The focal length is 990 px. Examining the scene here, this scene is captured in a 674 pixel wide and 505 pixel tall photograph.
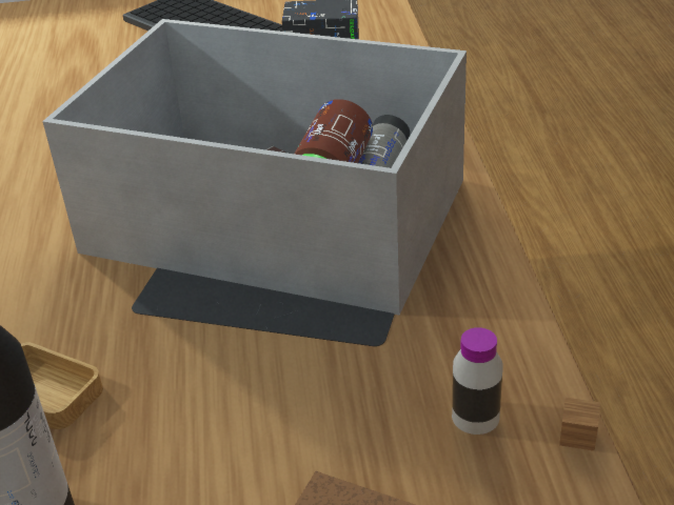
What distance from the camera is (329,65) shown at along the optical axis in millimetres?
1153

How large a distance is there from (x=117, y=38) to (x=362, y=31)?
1.288 feet

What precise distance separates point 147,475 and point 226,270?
267 mm

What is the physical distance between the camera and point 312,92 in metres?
1.18

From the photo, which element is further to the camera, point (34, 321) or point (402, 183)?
point (34, 321)

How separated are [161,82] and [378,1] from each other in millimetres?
549

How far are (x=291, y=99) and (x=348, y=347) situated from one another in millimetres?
372

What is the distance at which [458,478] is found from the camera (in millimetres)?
828

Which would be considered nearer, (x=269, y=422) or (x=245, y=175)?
(x=269, y=422)

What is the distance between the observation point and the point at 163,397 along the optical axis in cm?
92.4

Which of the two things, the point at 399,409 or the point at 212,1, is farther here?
the point at 212,1

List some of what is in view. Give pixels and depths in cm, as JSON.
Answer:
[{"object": "block", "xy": [579, 424], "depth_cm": 82.9}, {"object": "bottle", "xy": [477, 382], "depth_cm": 82.7}]

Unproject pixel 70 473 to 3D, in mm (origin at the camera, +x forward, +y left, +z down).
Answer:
(855, 231, 192)

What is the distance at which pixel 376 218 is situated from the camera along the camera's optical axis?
0.94 m

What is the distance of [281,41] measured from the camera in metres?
1.16

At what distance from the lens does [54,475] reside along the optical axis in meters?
0.76

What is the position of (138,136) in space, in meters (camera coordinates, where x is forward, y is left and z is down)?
(0.979, 0.197, -0.116)

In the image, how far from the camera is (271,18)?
160.5cm
